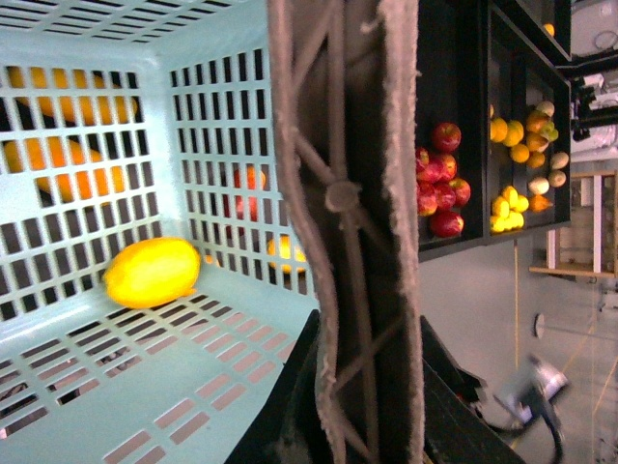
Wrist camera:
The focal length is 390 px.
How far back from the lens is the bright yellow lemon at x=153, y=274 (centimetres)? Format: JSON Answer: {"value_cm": 31.0}
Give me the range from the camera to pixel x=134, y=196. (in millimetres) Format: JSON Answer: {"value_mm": 331}
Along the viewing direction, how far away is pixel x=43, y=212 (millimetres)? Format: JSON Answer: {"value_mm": 274}
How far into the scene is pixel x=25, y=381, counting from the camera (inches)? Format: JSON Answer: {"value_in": 9.8}
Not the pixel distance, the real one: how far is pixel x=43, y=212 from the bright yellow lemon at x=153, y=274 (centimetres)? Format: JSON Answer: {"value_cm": 8.8}
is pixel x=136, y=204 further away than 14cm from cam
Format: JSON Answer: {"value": true}
